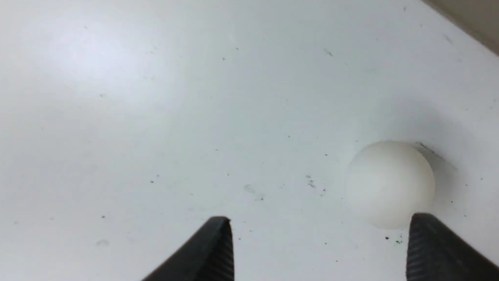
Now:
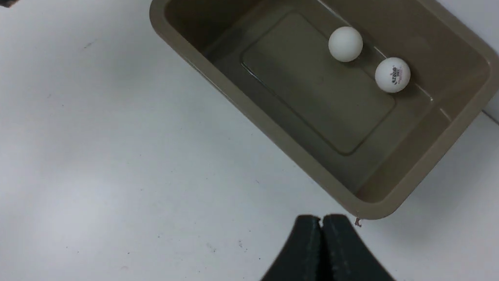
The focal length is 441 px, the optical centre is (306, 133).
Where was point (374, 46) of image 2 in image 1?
out of view
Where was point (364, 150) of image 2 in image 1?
out of view
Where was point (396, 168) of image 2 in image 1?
out of view
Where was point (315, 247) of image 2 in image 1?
on the gripper
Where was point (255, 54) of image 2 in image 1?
out of view
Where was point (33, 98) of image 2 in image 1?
out of view
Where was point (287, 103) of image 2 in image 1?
out of view
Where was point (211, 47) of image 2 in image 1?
out of view
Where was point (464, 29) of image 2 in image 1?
out of view
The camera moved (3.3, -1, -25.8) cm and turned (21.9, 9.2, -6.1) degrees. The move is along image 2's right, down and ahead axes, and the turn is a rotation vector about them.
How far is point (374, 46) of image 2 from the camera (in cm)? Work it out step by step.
Same point in image 1: out of view, so can't triangulate
Depth ≈ 55.4 cm
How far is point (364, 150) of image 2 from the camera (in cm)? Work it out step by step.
Same point in image 1: out of view, so can't triangulate
Depth ≈ 50.5 cm
